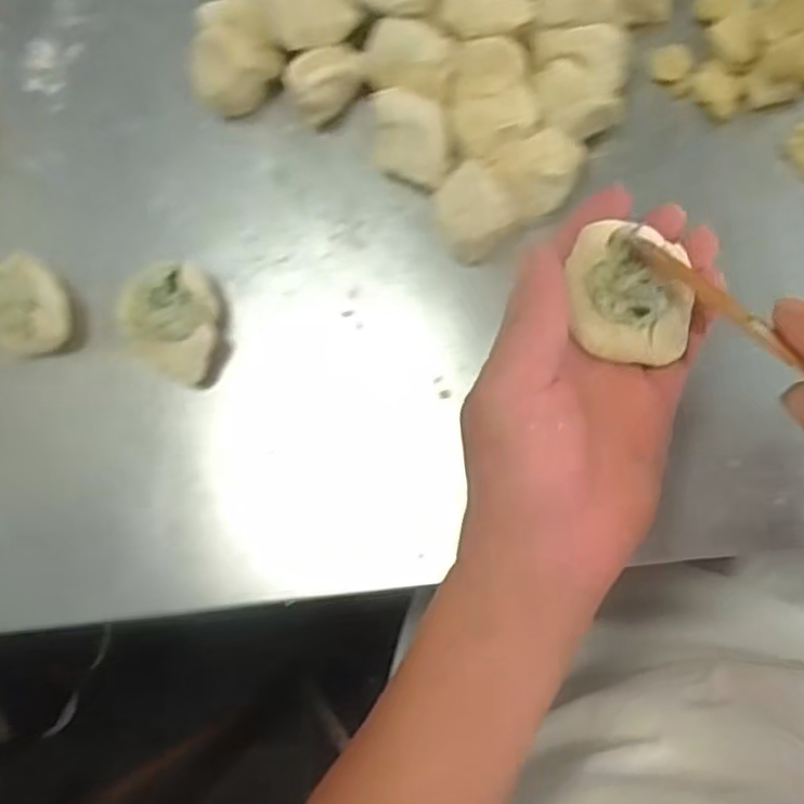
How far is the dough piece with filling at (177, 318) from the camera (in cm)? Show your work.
Edge pixels: (188, 263), (188, 387)
True span ≈ 6.7 cm
Span in the image = 387 - 263 = 124 px
Focal length ≈ 770 px
Distance = focal length · true span / span in the image = 770 · 6.7 / 124 = 41.6 cm
